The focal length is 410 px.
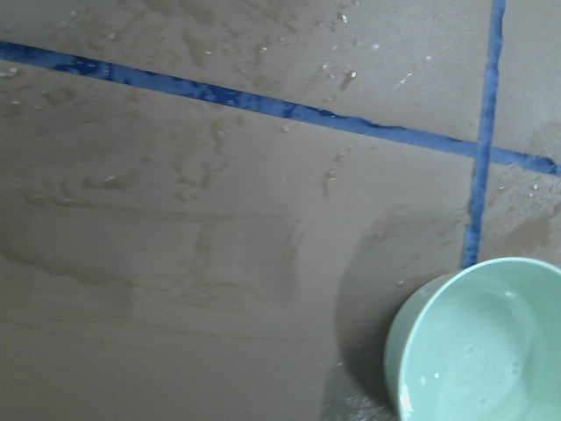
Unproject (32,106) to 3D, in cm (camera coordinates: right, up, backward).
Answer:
(-13.4, 5.7, -21.9)

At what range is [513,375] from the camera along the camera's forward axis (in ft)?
0.80

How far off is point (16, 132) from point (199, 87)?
100mm

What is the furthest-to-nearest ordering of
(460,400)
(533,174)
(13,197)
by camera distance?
1. (533,174)
2. (460,400)
3. (13,197)

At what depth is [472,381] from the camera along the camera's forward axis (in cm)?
24.0

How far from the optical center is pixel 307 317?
233 millimetres

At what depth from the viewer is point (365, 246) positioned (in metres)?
0.24

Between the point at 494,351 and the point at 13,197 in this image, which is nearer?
the point at 13,197

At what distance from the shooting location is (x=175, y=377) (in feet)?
0.72

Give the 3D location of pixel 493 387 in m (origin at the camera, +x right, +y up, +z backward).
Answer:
(0.126, -0.104, -0.242)

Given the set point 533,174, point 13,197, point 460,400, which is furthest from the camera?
point 533,174

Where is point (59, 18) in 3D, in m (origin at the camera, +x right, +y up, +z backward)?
(-0.122, 0.107, -0.224)

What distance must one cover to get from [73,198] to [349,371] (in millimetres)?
181

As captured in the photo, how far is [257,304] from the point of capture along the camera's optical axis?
22.9 centimetres

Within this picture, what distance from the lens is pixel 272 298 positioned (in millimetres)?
231

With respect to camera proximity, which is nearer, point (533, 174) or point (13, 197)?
point (13, 197)

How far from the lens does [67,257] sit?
0.22 meters

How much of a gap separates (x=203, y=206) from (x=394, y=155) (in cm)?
11.7

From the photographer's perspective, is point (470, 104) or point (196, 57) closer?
point (196, 57)

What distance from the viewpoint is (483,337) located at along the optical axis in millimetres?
243

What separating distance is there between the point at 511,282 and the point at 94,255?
23.2 cm

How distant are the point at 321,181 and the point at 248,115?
0.186 feet

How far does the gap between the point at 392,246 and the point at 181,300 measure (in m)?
0.12
